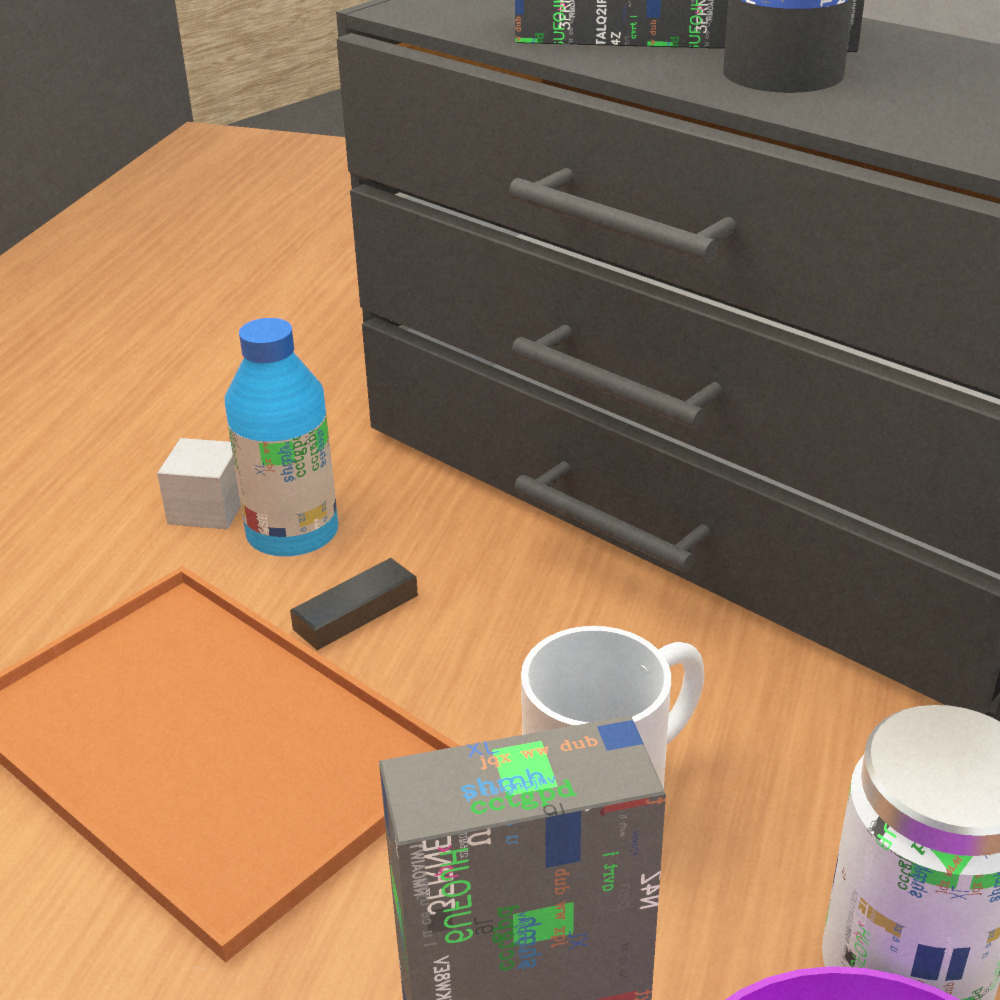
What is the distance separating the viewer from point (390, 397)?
35.88 inches

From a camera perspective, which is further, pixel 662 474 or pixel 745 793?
pixel 662 474

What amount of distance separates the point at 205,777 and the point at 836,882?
0.311 meters

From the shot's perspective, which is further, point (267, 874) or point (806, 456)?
point (806, 456)

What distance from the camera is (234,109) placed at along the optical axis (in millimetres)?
3808

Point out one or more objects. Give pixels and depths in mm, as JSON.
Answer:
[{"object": "bottle", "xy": [280, 444], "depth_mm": 795}]

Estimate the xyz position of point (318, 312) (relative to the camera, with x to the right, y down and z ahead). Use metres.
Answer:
(-0.145, -0.150, 1.102)

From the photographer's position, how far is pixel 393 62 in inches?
30.23

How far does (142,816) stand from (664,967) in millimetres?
260

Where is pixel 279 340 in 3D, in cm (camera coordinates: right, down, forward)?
(-12.4, -9.0, 77.5)

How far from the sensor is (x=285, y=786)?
683 mm

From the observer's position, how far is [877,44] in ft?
2.390

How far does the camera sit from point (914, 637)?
0.705m

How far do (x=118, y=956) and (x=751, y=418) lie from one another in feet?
1.305

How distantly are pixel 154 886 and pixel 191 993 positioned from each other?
0.180 ft

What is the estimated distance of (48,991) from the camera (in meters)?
0.594

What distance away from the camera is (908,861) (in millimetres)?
510

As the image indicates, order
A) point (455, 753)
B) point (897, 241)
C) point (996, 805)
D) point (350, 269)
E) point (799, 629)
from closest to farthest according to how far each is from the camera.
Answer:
1. point (455, 753)
2. point (996, 805)
3. point (897, 241)
4. point (799, 629)
5. point (350, 269)
